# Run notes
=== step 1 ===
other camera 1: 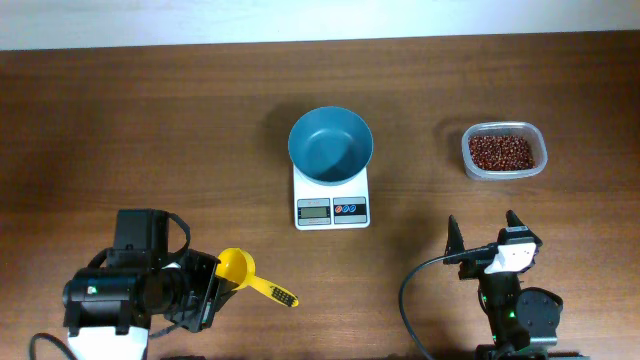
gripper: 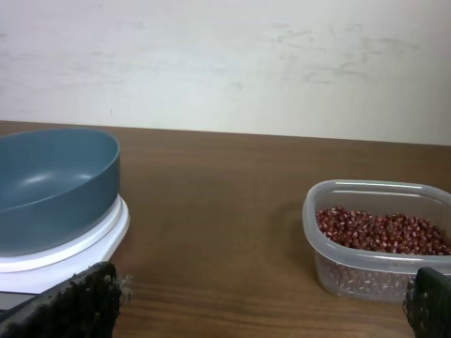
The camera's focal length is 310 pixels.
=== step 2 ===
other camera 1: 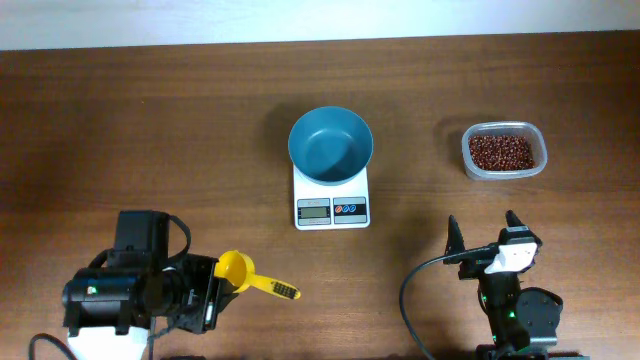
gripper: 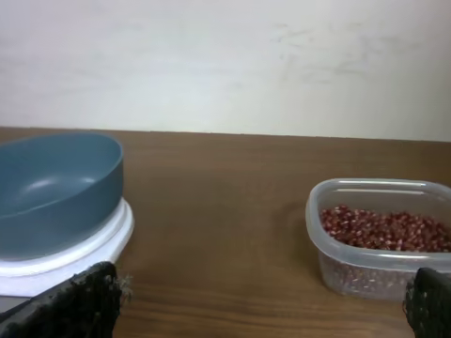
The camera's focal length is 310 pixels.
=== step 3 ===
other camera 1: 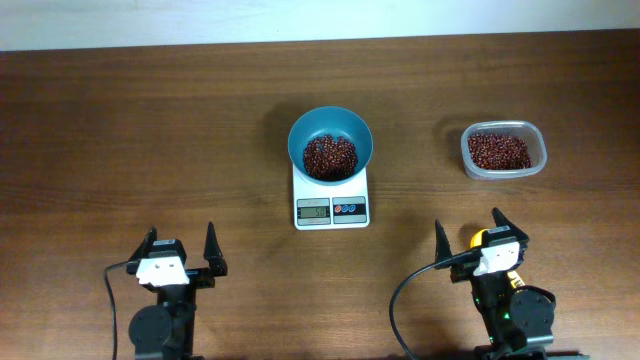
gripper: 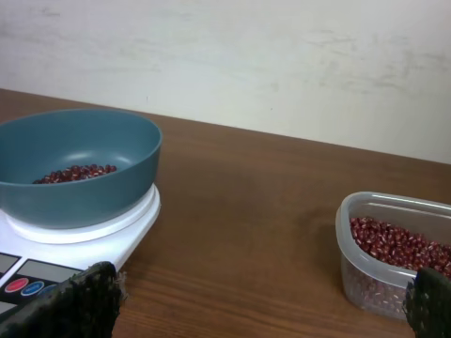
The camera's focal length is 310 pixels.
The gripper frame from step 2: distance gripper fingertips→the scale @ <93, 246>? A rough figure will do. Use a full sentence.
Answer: The distance separating the scale @ <93, 246> from the fingertips is 11 inches.
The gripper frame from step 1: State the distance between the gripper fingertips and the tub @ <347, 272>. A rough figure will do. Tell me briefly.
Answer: Straight-line range from the fingertips to the tub @ <347, 272>: 7 inches.
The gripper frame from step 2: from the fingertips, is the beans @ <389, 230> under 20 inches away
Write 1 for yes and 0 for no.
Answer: 1
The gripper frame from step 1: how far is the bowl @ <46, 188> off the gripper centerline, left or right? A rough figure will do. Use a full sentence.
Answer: To line the gripper up with the bowl @ <46, 188>, it needs to move 10 inches left.
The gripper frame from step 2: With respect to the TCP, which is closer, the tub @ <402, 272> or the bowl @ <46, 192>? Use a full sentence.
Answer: Of the tub @ <402, 272> and the bowl @ <46, 192>, the fingers are closer to the tub.
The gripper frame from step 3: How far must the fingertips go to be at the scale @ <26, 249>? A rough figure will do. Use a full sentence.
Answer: The gap between the jaw tips and the scale @ <26, 249> is about 11 inches.
